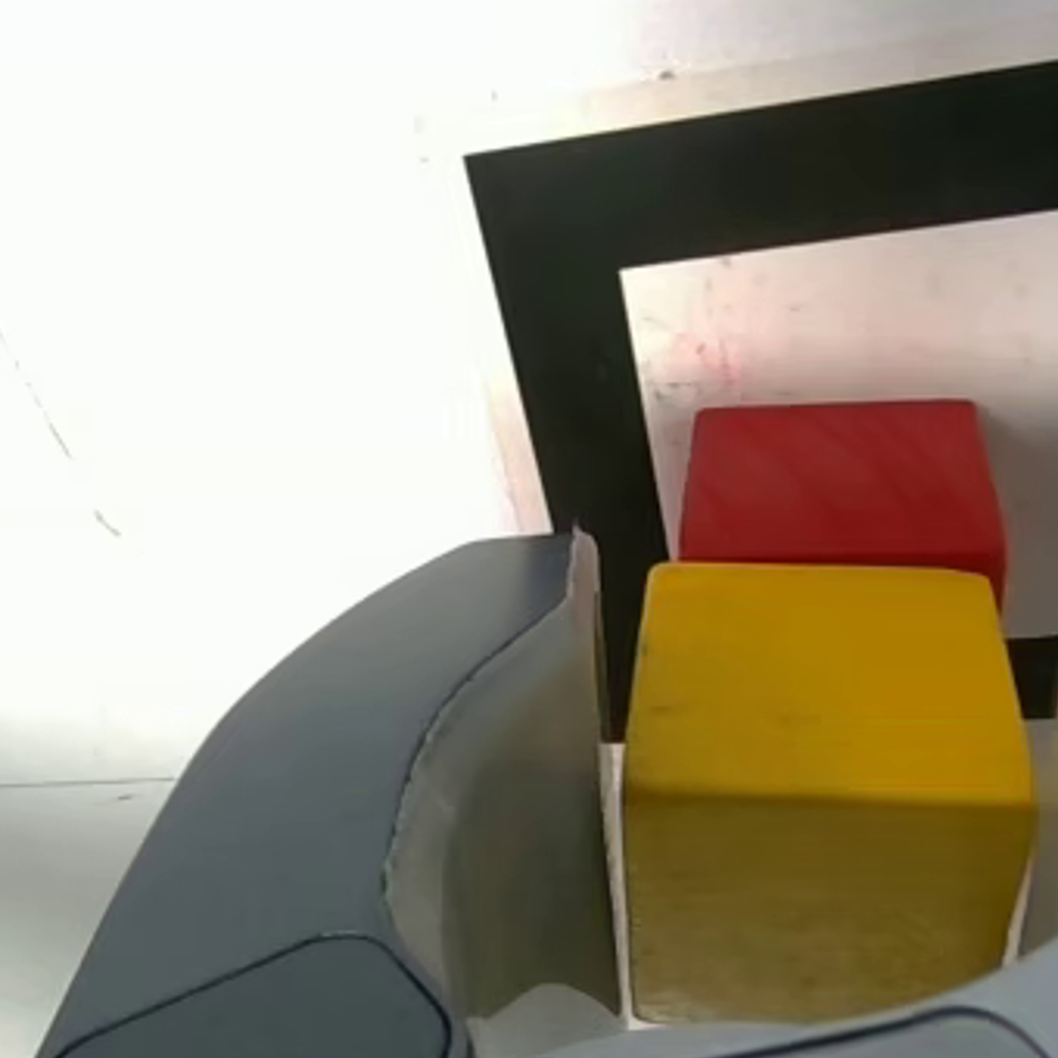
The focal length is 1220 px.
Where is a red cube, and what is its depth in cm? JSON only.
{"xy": [841, 477], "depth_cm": 16.1}
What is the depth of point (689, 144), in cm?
15.7
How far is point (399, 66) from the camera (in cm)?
15.5
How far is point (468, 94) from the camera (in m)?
0.156
